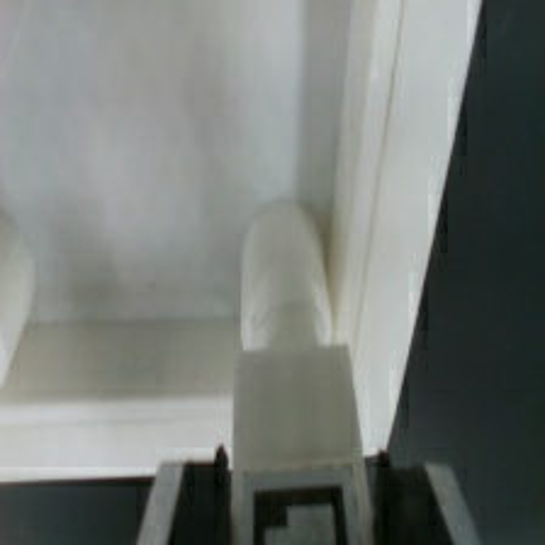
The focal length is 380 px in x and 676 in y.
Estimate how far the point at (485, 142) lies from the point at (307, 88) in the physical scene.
72 millimeters.
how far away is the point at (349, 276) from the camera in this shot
131 millimeters.
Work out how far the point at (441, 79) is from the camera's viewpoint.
107 millimeters.
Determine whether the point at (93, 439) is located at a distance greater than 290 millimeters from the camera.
No.
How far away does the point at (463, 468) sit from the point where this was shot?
230 millimeters.
